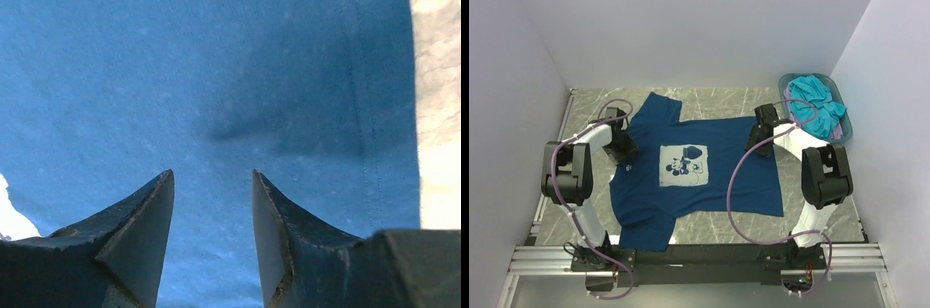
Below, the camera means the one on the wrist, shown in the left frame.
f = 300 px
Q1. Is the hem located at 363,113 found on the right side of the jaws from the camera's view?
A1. Yes

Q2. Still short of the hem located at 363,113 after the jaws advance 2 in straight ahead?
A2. No

